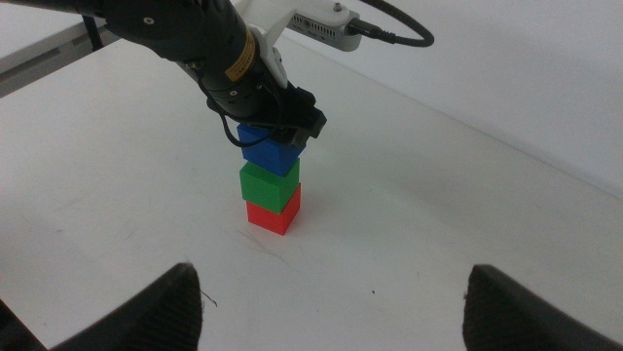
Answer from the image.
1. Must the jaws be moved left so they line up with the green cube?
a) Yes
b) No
a) Yes
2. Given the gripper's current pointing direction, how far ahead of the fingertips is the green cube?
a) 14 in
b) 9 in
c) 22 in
a) 14 in
